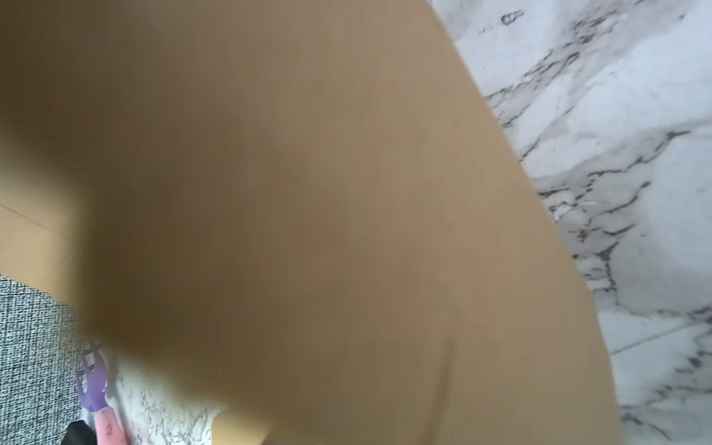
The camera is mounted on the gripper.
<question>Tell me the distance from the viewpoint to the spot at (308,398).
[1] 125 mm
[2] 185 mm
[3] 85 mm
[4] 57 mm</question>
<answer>[3]</answer>
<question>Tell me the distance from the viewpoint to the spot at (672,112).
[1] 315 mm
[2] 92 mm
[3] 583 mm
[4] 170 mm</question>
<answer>[2]</answer>
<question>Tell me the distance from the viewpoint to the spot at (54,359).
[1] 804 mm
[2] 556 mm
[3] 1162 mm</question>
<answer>[2]</answer>
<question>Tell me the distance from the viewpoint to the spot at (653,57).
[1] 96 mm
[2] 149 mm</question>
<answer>[1]</answer>
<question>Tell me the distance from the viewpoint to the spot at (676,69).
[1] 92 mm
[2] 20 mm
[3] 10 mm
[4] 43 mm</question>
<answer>[1]</answer>
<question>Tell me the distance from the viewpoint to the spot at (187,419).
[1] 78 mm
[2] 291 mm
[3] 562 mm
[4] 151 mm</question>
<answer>[2]</answer>
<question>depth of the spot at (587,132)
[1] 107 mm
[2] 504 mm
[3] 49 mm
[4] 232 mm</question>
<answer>[1]</answer>
